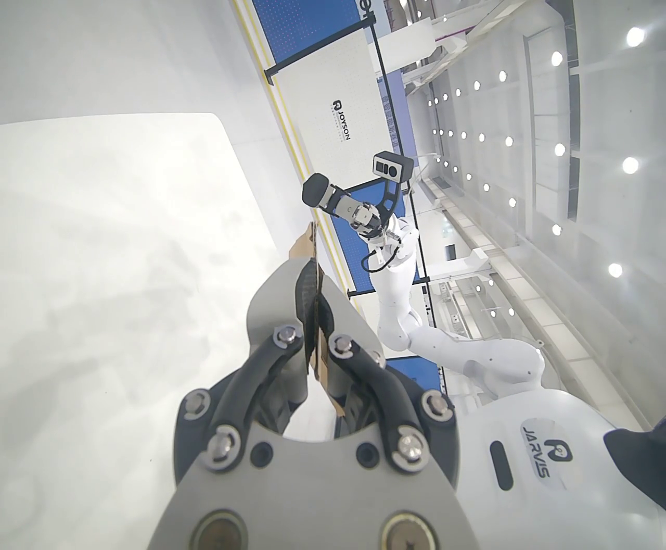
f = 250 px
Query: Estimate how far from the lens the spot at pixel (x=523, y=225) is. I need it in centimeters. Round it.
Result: About 496cm
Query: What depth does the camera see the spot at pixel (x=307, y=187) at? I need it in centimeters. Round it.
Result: About 45cm
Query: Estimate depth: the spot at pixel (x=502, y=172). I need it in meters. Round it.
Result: About 5.08m
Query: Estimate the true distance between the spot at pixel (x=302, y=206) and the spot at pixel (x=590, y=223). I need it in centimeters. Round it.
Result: About 441cm
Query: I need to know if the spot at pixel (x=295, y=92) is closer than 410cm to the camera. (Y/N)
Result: Y
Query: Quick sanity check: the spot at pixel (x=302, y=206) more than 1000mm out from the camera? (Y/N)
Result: Y
